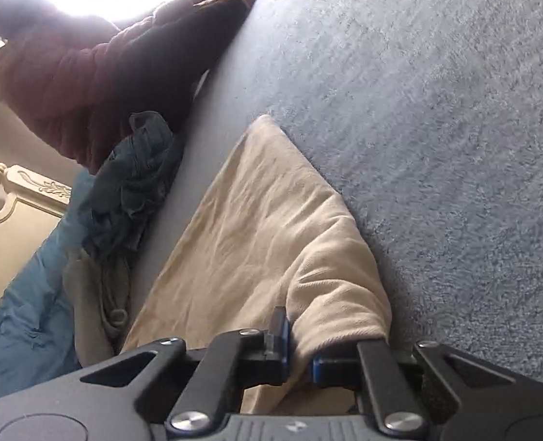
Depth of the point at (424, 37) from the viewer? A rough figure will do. approx. 215 millimetres
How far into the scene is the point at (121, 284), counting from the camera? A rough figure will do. approx. 586 millimetres
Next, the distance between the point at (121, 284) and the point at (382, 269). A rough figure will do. approx. 526 millimetres
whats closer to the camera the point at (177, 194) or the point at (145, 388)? the point at (145, 388)
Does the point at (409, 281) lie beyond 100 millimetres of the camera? yes
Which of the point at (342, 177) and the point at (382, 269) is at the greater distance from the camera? the point at (342, 177)
